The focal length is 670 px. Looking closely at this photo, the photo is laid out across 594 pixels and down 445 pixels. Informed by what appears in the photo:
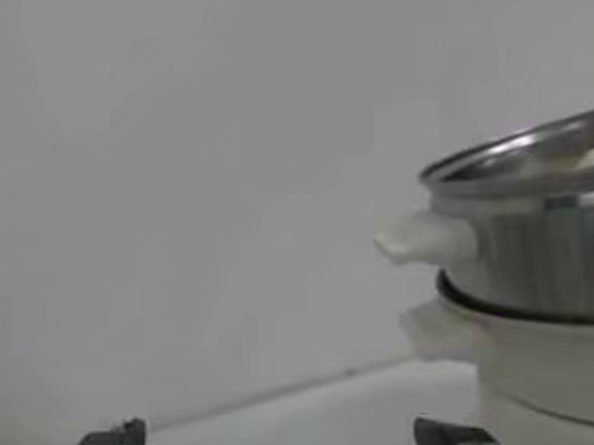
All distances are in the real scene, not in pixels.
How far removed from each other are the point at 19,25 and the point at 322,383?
0.48m

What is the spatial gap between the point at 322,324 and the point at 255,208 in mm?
143

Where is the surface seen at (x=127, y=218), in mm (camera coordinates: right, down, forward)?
(-177, -4, 684)

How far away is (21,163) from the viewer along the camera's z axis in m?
0.67

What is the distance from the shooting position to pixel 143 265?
691 mm

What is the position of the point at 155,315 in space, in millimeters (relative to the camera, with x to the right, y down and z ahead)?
(-151, 100, 698)

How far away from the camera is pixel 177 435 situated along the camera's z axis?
2.178ft

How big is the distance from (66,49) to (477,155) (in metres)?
0.41

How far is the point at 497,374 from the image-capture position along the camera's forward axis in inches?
14.82

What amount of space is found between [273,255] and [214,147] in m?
0.13

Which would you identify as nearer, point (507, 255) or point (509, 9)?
point (507, 255)

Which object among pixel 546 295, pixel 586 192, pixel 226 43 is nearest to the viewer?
pixel 586 192

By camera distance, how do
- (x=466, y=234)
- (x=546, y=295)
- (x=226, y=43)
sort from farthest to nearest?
(x=226, y=43) > (x=466, y=234) > (x=546, y=295)

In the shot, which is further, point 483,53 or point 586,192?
point 483,53

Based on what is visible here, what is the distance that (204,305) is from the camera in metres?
0.70

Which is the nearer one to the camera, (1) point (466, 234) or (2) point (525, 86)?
(1) point (466, 234)

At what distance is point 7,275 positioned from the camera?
679 mm

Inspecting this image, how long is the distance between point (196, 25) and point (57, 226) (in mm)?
247

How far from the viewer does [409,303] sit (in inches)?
28.33

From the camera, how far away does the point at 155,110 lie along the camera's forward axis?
67.5cm

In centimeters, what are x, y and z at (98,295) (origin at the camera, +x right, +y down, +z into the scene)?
(-21.1, 7.7, 69.0)

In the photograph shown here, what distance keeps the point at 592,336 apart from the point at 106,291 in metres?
0.51

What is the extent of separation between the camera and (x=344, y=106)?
27.16 inches
